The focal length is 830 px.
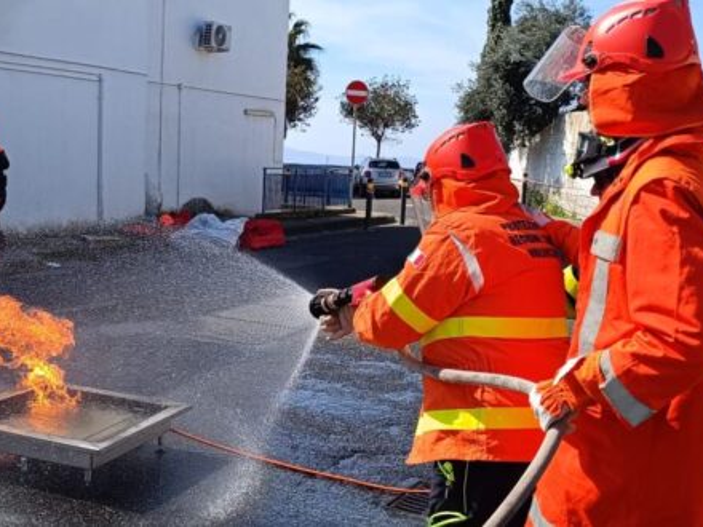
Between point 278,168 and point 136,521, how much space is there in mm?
15377

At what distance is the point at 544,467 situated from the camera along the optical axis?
1.90 metres

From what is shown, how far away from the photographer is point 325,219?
59.0 ft

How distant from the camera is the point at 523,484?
1.93m

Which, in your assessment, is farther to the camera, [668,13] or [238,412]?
[238,412]

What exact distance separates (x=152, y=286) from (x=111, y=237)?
3.72 metres

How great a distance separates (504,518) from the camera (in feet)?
6.49

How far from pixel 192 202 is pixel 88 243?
13.0ft

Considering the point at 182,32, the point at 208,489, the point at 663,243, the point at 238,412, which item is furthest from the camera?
the point at 182,32

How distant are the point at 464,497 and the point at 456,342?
19.7 inches

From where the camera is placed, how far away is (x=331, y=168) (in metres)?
21.0

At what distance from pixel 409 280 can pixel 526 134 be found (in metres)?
26.1

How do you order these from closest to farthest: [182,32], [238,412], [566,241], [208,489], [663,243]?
[663,243] < [566,241] < [208,489] < [238,412] < [182,32]

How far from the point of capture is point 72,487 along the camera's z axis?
4146mm

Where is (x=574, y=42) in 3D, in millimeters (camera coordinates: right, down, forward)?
(716, -710, 2636)

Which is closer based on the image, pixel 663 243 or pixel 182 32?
pixel 663 243

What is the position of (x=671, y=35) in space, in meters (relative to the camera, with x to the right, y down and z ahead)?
(0.76, -0.54, 1.93)

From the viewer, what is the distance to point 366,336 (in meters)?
2.67

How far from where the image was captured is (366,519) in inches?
157

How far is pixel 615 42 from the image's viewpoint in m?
1.95

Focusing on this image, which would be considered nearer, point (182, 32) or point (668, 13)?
point (668, 13)

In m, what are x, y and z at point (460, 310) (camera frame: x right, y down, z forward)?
(0.35, 0.15, 2.66)

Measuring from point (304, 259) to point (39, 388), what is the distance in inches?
314
